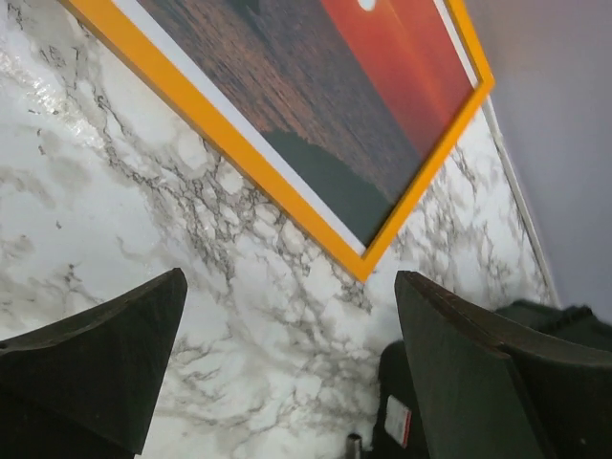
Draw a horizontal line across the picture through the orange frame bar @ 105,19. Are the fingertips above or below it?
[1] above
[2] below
2
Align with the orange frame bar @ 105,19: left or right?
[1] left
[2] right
1
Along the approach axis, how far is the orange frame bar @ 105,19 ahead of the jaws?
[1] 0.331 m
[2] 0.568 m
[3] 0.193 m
3
